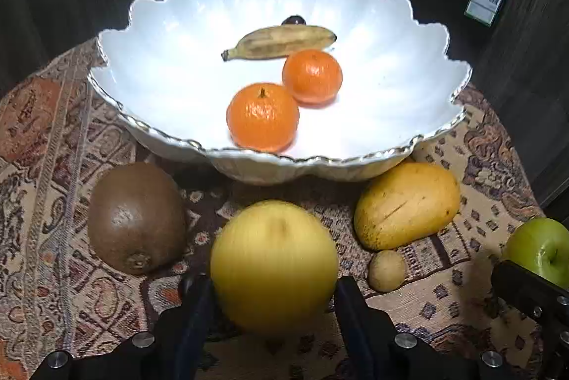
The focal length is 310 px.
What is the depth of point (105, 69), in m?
0.174
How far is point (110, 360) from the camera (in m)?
0.065
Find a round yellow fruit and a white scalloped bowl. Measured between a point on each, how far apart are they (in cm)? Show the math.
Round yellow fruit: at (273, 258), depth: about 10.5 cm
White scalloped bowl: at (166, 77), depth: about 23.3 cm
Offset across the image: about 15.7 cm
Depth offset = 23.3 - 10.5 = 12.8 cm
Distance = sqrt(offset across the image^2 + depth offset^2) = sqrt(15.7^2 + 12.8^2) = 20.3 cm
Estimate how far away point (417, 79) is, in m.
0.220
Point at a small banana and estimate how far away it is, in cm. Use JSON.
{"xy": [278, 41], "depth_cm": 24.3}
